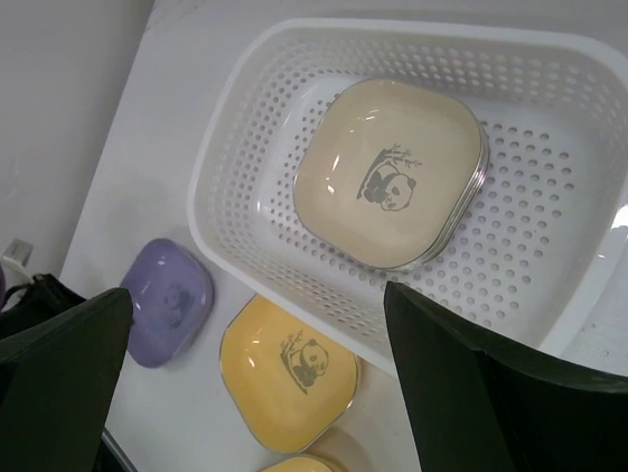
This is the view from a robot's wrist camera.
Which side of the image would the yellow plate at (291, 380) move toward on its way to the cream plate at (391, 172), the left or the right?
right

Picture-wise, is the cream plate at (391, 172) up or down from the yellow plate at (291, 380)?
up

Would going 6 inches forward take the gripper's fingertips beyond the yellow plate at (291, 380)? Answer yes or no.
yes

